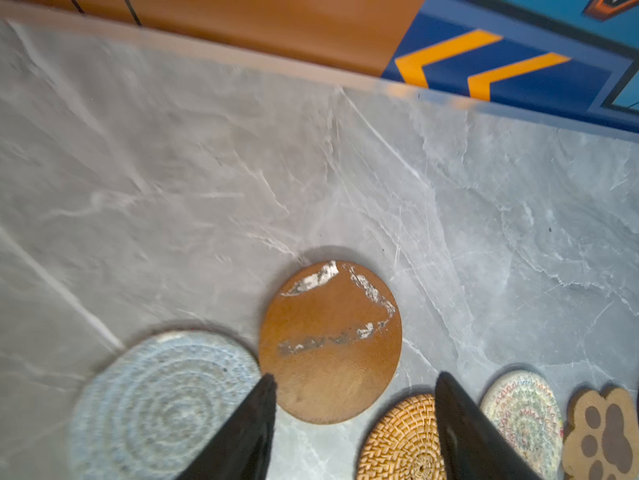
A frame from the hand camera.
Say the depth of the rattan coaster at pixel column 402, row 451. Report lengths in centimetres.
Approx. 21.5 centimetres.
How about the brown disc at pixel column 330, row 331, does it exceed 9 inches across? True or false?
False.
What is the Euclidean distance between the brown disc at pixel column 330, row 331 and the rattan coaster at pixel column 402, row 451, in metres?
Approx. 0.111 metres.
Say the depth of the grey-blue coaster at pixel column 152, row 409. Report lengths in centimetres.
Approx. 16.7 centimetres.
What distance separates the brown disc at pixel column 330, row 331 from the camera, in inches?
Approx. 7.9 inches.
